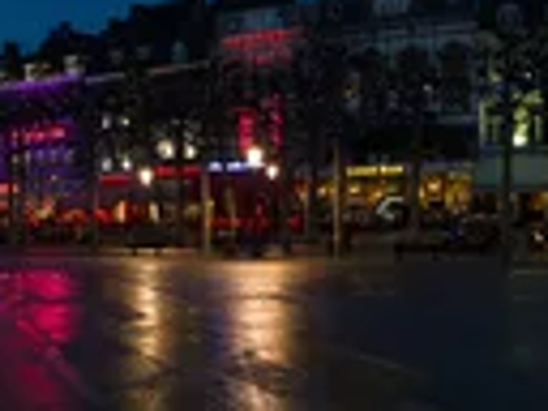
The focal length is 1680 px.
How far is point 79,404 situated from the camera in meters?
12.6

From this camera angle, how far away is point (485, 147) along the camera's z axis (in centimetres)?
6598

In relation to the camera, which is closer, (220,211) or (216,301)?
(216,301)

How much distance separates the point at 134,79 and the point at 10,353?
4638cm

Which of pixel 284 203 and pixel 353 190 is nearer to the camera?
pixel 284 203

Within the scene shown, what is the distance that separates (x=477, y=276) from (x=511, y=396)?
2015cm

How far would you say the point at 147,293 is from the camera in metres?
28.2

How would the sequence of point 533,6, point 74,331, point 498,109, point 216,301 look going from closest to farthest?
point 74,331, point 216,301, point 498,109, point 533,6

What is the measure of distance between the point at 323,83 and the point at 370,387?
3903 centimetres

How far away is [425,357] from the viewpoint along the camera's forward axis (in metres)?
15.6

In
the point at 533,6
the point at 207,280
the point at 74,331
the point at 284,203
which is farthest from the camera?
the point at 533,6

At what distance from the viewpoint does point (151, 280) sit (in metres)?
33.2

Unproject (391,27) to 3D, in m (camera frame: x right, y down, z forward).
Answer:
(4.82, -7.36, 70.05)

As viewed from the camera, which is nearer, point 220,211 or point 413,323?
point 413,323

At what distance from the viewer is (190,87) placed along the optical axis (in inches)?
2334

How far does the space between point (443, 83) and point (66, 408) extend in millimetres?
40189

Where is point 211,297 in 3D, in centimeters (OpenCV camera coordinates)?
(-90, 141, 2653)

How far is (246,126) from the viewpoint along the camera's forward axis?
71.5 m

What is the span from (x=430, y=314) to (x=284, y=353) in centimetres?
534

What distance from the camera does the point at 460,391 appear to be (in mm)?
12757

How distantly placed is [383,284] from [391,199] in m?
37.3

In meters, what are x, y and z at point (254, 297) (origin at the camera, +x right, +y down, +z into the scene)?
(-0.26, 1.40, 26.23)

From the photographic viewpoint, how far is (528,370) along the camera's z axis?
557 inches
